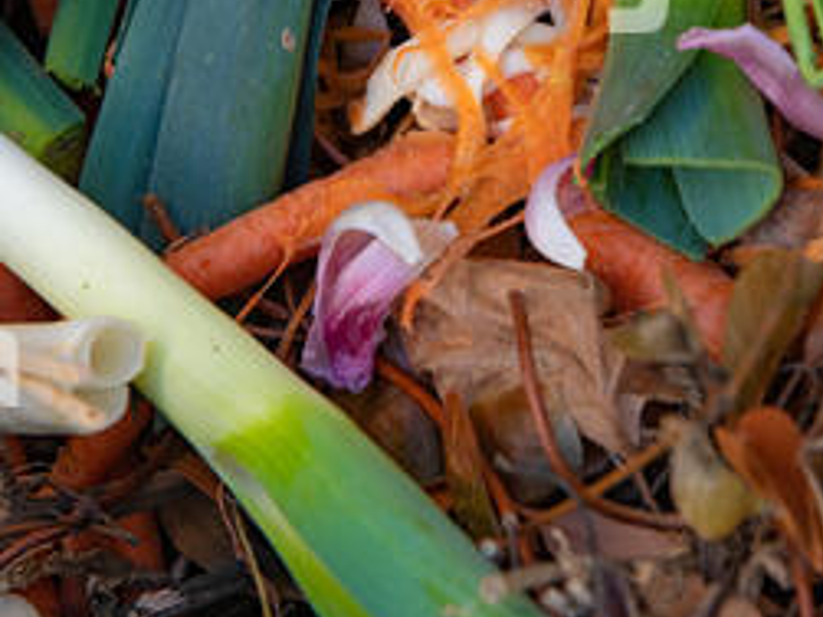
camera range to the orange carrot at pixel column 309, row 214 (cm) ... 63
